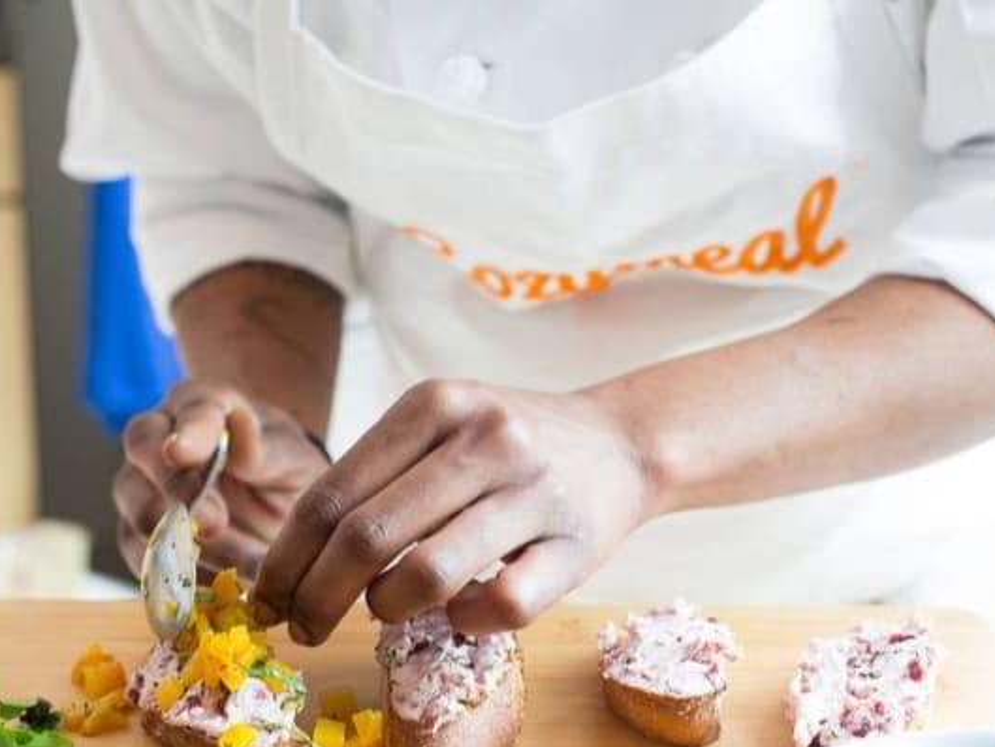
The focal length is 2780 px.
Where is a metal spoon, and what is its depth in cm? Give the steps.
Pixel: (177, 557)
Edge pixels: (155, 633), (222, 429)
Apparent size = sqrt((222 - 155)^2 + (633 - 429)^2) = 215 px
Physical size ≈ 9.4 cm
Depth = focal length * physical size / apparent size = 2780 * 9.4 / 215 = 121.5 cm
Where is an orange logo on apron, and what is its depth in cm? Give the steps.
Pixel: (696, 260)
Edge pixels: (403, 234), (843, 241)
Apparent size = sqrt((843 - 403)^2 + (241 - 234)^2) = 440 px
Physical size ≈ 21.8 cm
Depth = focal length * physical size / apparent size = 2780 * 21.8 / 440 = 137.7 cm
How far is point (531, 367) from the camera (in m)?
1.444
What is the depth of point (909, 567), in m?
1.467
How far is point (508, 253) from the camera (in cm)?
139.5
